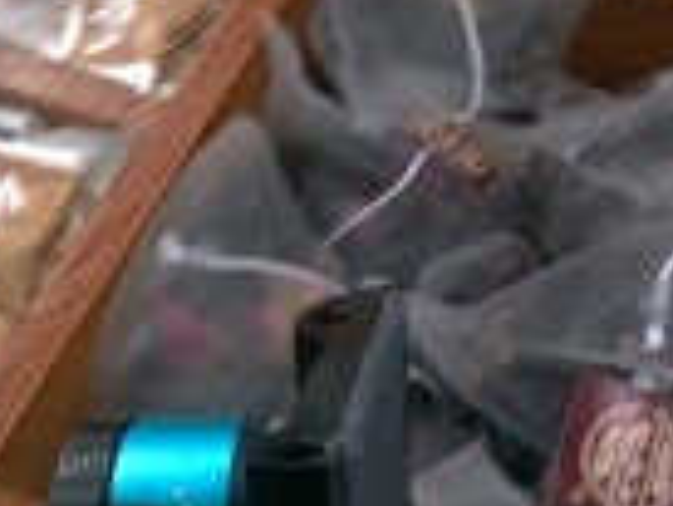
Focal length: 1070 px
The distance between the lens and the red tag @ (x=636, y=420) is 0.139 m.
Of the spot at pixel (x=420, y=385) and the spot at pixel (x=7, y=31), the shallower in depth is the spot at pixel (x=420, y=385).
The spot at pixel (x=351, y=149) sits 0.167 m from the camera.
The z-distance from the camera to the spot at pixel (x=144, y=370) is 0.147 m.
The spot at pixel (x=375, y=243) has a depth from the camera of 0.159 m.
Relative to the camera, the spot at pixel (x=601, y=203) sits at a depth of 0.154 m.
